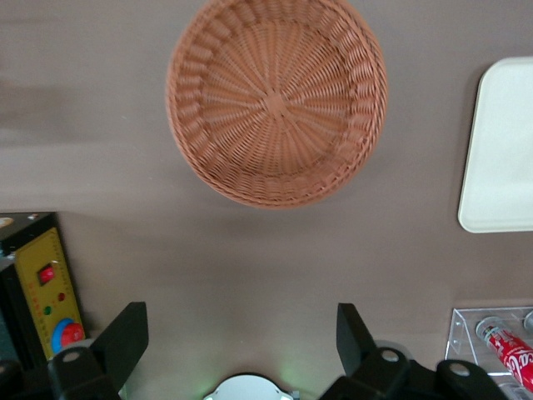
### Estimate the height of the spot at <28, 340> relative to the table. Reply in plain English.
It's 13.1 cm up.

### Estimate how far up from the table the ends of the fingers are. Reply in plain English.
The tips are 36.7 cm up.

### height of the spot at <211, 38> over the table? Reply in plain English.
Its height is 2.9 cm.

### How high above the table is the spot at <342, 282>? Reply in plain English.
Its height is 0.0 cm.

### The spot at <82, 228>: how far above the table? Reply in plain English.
It's 0.0 cm up.

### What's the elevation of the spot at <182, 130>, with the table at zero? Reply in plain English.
Its height is 5.0 cm.

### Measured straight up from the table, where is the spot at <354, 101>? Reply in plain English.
It's 2.0 cm up.

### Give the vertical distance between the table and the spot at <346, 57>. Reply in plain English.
It's 2.2 cm up.

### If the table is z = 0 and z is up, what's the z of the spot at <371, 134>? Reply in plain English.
It's 5.5 cm up.

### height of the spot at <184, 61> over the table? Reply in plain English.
Its height is 4.9 cm.

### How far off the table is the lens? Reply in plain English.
It's 50.3 cm up.

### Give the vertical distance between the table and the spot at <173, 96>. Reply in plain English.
Its height is 5.5 cm.

